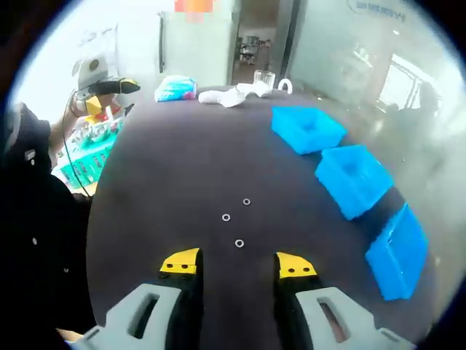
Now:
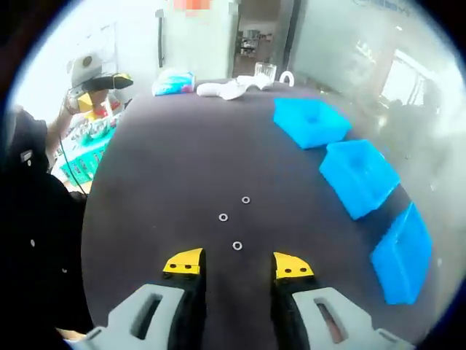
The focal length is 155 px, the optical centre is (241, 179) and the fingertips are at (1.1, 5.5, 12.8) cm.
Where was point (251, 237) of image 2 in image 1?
[253, 237]
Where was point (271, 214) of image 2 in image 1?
[271, 215]
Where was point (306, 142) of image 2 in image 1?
[303, 148]
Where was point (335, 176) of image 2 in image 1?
[330, 180]
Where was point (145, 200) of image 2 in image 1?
[150, 202]
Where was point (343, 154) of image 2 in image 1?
[337, 160]
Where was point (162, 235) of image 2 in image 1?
[166, 235]
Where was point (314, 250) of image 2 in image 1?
[311, 248]
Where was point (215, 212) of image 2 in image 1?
[217, 213]
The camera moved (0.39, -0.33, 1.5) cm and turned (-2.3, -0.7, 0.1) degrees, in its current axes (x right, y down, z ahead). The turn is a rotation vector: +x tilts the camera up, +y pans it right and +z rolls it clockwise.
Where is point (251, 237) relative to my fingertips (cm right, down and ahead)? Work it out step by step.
In image 1: (253, 237)
Lens distortion: small
With the camera's turn undone = (253, 237) rotated by (2.3, 0.7, -0.1) degrees = (255, 230)
Shift in y = 230 - 237 = -7 px, too small to triangulate
Depth by eye ≈ 16.4 cm
Right of the camera ≈ 1.2 cm
Down from the camera ≈ 6.5 cm
Offset = (right, down, depth) - fingertips = (1.2, 6.5, 16.4) - (1.1, 5.5, 12.8) = (0.1, 1.0, 3.6) cm
Would closing now pinch that exact spot? no
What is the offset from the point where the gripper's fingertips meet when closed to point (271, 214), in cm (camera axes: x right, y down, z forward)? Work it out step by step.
In image 1: (271, 215)
Lens distortion: small
With the camera's turn undone = (271, 215) rotated by (2.3, 0.7, -0.1) degrees = (273, 209)
Shift in y = 209 - 214 = -5 px, too small to triangulate
Depth by eye ≈ 18.5 cm
Right of the camera ≈ 3.8 cm
Down from the camera ≈ 4.2 cm
Offset = (right, down, depth) - fingertips = (3.8, 4.2, 18.5) - (1.1, 5.5, 12.8) = (2.7, -1.3, 5.7) cm
Would closing now pinch that exact spot? no
